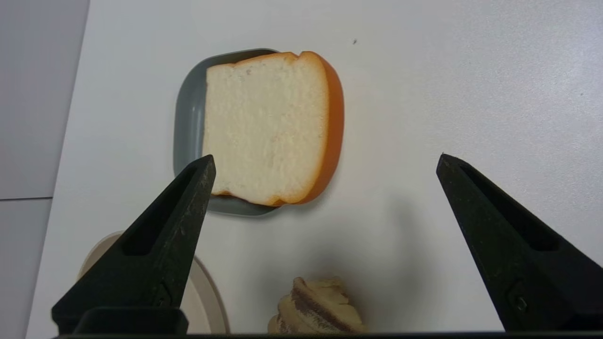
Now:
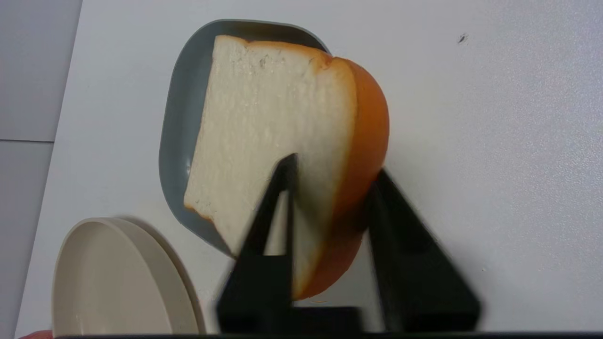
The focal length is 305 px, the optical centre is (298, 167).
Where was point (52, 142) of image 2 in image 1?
[50, 197]
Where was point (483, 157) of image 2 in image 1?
[382, 103]
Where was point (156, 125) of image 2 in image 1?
[156, 151]
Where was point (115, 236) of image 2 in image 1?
hidden
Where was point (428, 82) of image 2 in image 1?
[343, 69]
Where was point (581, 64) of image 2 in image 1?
[414, 42]
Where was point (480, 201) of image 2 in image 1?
[387, 129]
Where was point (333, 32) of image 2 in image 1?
hidden
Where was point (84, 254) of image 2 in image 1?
hidden
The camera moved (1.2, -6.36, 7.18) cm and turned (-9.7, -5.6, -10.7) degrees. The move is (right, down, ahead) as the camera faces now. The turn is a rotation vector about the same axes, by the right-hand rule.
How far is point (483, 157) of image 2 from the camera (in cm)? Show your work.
In image 1: (382, 103)
Lens distortion: small
Corrected for the turn = (382, 103) rotated by (9.7, 5.6, 10.7) degrees = (437, 65)
Shift in y = 65 - 157 = -92 px
Pixels from centre = 65 - 167 = -102 px
Depth = (focal length × move down - pixels from centre × move ahead) / shift = (305 × (-6.36) - (-102) × 7.18) / (-92) = (-1939.8 - (-732.36)) / (-92) = -1207.44 / (-92) = 13.1 cm
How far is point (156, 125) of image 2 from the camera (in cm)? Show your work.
In image 1: (156, 151)
Lens distortion: small
Corrected for the turn = (156, 151) rotated by (9.7, 5.6, 10.7) degrees = (197, 77)
Shift in y = 77 - 125 = -48 px
Pixels from centre = 77 - 167 = -90 px
Depth = (focal length × move down - pixels from centre × move ahead) / shift = (305 × (-6.36) - (-90) × 7.18) / (-48) = (-1939.8 - (-646.2)) / (-48) = -1293.6 / (-48) = 26.9 cm
